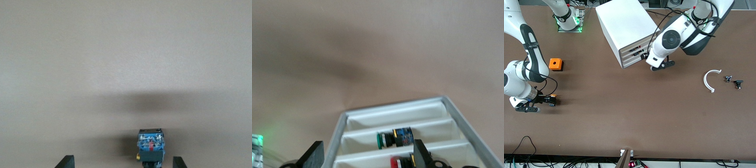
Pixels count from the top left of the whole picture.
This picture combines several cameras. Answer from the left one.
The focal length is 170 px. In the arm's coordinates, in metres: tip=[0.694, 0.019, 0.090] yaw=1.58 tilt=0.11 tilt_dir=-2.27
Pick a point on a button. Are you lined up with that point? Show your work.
Button: pixel (151, 158)
Where the gripper would land: (133, 136)
Error right in the image ≈ 0.027 m
Error up in the image ≈ -0.020 m
Image right, in the arm's axes = (cos(yaw), sin(yaw)) = (cos(1.58), sin(1.58)) = (-0.009, 1.000)
Image up, in the arm's axes = (-sin(yaw), cos(yaw)) = (-1.000, -0.009)
Move = error right × image right + error up × image up = 0.027 × (-0.009, 1.000) + (-0.020) × (-1.000, -0.009) = (0.020, 0.027) m
Target = tip + move = (0.694, 0.019) + (0.020, 0.027) = (0.714, 0.046) m
Distance to move = √(0.020² + 0.027²) = 0.034 m
Lined up (within 0.02 m)? 0.034 ≥ 0.02, so no
